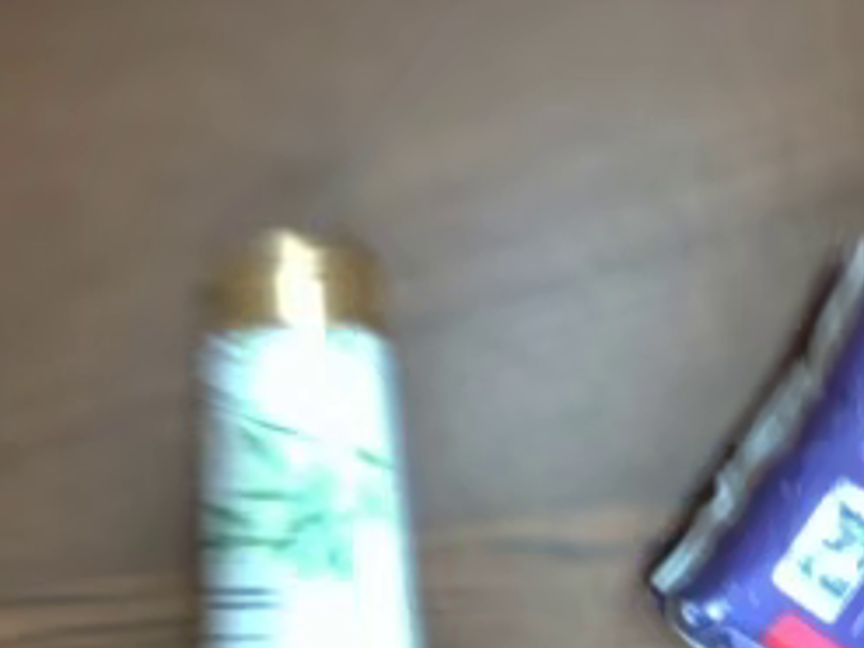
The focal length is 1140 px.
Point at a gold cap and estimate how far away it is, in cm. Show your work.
Location: (299, 278)
Edges: (222, 278), (379, 278)
Size in the image = 379 - 222 = 157 px
Actual size: about 4.4 cm
Distance from the camera = focal length * actual size / size in the image = 1140 * 4.4 / 157 = 31.9 cm
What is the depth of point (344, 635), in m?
0.306
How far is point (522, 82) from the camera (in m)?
0.362
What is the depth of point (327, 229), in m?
0.356
